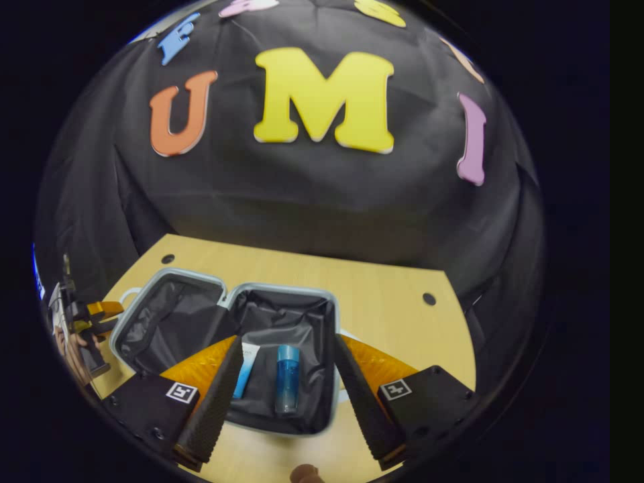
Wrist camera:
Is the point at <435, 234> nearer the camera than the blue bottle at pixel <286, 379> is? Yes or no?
No.
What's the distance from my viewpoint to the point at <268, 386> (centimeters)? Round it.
Roughly 29cm.
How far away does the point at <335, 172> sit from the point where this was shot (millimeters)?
About 571mm.
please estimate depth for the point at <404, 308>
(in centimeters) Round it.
52cm.
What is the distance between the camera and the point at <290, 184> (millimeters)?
593mm or so.
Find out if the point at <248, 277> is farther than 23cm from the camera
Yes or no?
Yes.
